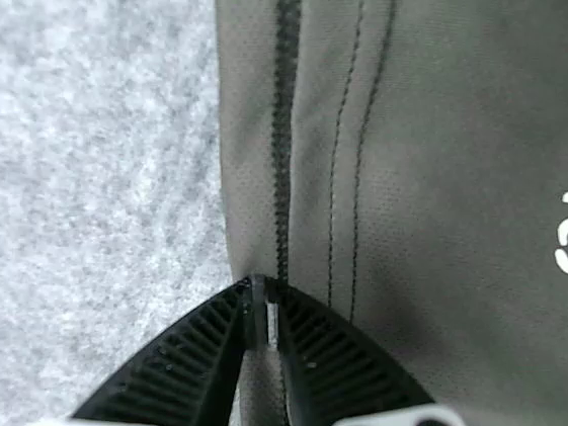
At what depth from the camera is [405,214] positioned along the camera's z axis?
0.11m

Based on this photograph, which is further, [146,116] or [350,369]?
[146,116]

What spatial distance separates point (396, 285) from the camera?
0.12 meters

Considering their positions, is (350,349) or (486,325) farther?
(486,325)

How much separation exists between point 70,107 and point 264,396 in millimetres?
89

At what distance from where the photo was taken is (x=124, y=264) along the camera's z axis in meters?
0.12

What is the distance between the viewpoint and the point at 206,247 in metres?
0.12

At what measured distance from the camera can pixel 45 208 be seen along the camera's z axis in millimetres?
118

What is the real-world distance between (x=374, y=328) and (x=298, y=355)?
0.120 feet

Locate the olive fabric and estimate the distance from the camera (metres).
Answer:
(427, 128), 0.109 metres

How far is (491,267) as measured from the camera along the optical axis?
11.8 centimetres

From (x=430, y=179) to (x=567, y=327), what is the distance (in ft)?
0.18

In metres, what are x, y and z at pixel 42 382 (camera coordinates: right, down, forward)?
(-0.070, 0.049, 0.133)

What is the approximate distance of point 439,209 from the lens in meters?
0.11

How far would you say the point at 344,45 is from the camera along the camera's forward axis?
103 millimetres

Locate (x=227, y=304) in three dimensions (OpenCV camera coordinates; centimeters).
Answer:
(-1.4, 2.2, 11.1)

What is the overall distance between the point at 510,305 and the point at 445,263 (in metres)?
0.02
